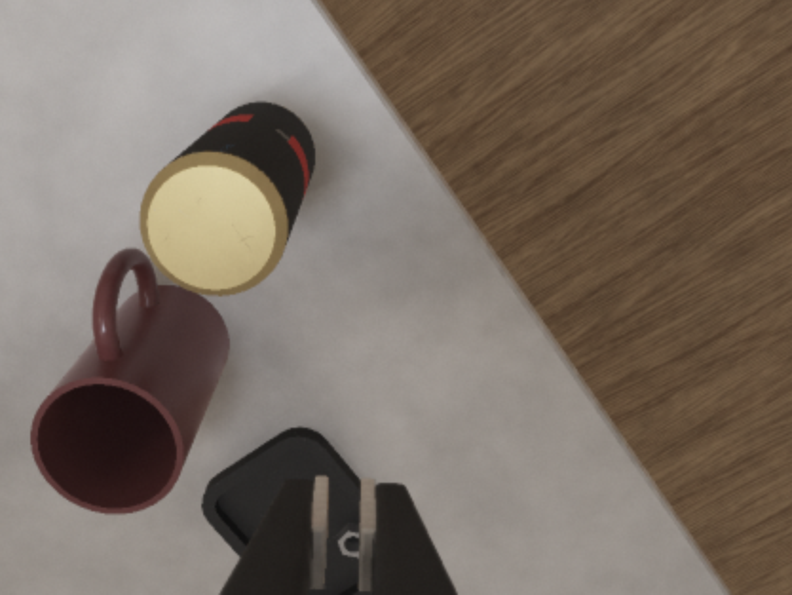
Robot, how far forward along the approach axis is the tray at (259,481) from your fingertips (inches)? Close to 11.0 in.
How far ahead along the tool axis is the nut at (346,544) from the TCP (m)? It's 0.274 m.
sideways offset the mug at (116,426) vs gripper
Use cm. 11.8 cm left, roughly.
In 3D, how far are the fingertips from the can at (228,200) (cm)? The gap is 16.1 cm.
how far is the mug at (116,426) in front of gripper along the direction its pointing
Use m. Roughly 0.236 m ahead of the tips.
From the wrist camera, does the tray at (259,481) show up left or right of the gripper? From what I can see, left.
